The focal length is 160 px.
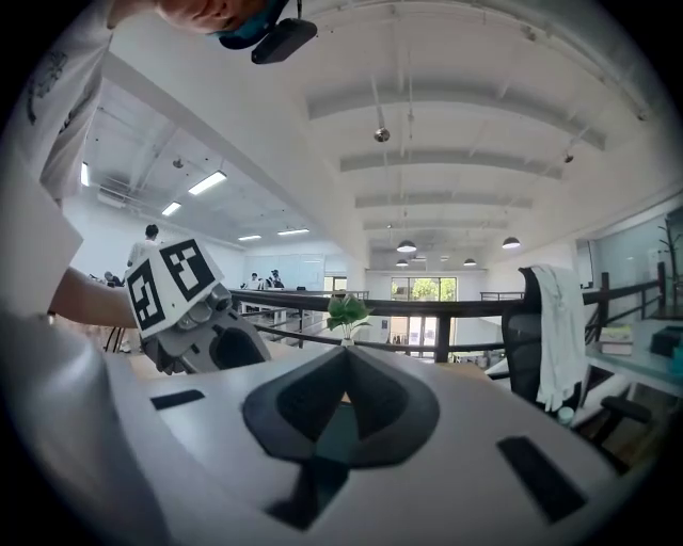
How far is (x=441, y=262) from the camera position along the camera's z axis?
563.3 cm

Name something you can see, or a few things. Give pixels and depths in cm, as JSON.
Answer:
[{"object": "plant", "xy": [347, 310], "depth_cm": 51.4}]

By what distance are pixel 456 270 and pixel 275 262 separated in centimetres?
676.3

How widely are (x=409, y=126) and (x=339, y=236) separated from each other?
2369 mm

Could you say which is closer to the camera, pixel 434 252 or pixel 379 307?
pixel 379 307

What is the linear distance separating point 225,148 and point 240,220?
17.563 feet

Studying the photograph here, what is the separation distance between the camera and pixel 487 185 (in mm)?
2895

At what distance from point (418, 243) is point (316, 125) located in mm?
5093

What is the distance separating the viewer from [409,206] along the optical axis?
13.560 ft

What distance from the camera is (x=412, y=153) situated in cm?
264.4

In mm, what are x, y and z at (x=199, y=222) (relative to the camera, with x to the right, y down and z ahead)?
(-5000, -1608, 4271)

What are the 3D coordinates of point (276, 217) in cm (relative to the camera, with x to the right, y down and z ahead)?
(-227.2, -173.9, 497.6)

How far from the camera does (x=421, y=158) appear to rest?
262.2 centimetres

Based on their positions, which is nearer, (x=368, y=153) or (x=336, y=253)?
(x=368, y=153)

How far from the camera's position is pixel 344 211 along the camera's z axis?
145.03 inches

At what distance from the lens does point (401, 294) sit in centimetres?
584.3

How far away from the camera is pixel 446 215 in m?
4.415

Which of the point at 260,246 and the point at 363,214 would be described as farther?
the point at 260,246
